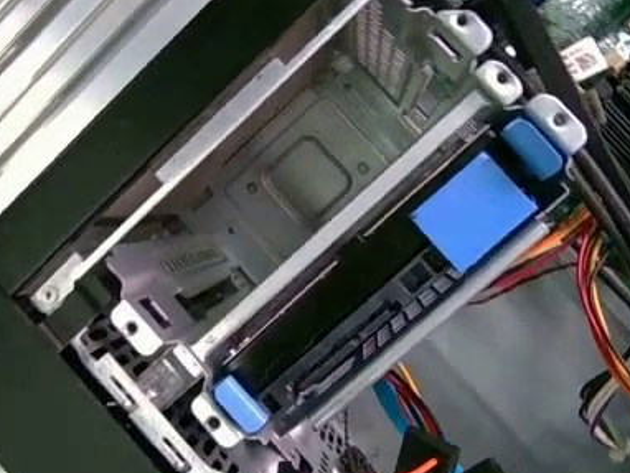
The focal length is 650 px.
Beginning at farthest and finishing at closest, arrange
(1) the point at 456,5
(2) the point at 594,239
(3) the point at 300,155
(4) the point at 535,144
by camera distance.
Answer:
(3) the point at 300,155
(1) the point at 456,5
(2) the point at 594,239
(4) the point at 535,144

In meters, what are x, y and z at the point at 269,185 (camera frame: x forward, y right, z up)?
(0.336, -0.024, 0.026)

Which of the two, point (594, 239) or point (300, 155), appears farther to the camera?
point (300, 155)

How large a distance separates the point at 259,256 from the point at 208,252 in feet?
0.135

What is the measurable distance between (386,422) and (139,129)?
0.228 metres

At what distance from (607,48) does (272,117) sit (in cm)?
15.7

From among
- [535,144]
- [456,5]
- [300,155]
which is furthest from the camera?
[300,155]

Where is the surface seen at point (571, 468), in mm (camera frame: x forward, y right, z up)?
(335, 127, -116)

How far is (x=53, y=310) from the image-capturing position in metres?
0.176

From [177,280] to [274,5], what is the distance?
10.6cm

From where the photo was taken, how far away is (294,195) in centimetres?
33.5

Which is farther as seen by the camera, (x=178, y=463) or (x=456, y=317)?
(x=456, y=317)

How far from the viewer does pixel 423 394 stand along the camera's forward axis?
337 millimetres

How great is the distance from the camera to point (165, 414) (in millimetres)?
178

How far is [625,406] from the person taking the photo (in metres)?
0.308

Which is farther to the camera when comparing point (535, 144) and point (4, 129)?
point (4, 129)

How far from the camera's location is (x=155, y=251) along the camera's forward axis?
0.232 metres

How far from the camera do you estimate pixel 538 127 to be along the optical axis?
0.176 m

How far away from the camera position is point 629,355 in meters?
0.266

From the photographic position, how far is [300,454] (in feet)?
0.855

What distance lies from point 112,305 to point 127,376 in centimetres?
2.0

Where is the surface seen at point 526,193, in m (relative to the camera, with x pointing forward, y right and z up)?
(0.181, 0.056, 0.011)

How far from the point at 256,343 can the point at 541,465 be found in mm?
214
